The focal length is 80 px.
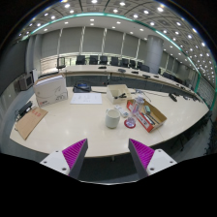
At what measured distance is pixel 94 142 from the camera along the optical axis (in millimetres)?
453

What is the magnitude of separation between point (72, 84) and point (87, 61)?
10.526 ft

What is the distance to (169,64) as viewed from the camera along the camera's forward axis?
6212mm

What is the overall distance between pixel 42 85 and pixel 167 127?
1126 mm

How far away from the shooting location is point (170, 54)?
5137 mm

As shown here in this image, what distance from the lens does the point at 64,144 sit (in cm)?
39.7

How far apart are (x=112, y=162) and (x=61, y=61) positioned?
210.80 inches

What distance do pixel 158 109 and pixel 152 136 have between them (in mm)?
435

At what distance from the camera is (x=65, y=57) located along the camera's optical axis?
3936mm

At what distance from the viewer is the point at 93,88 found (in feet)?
3.294

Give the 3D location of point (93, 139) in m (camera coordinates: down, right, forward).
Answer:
(0.185, -0.090, 0.462)

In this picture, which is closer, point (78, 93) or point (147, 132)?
point (147, 132)

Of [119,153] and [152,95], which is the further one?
[152,95]

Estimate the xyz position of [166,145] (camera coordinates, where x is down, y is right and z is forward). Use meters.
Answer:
(0.819, 1.238, 1.375)

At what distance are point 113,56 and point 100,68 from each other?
155.19 inches

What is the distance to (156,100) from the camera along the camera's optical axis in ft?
3.301

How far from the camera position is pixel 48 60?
347.5 centimetres

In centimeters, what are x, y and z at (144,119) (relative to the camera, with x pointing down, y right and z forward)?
(8.5, 26.3, 58.0)

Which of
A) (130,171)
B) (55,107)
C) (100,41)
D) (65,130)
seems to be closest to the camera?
(65,130)

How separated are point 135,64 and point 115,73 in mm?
4749

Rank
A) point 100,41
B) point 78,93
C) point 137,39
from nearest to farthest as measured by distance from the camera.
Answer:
point 78,93
point 100,41
point 137,39

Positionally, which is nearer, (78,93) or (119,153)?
(119,153)

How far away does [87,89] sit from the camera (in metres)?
0.910
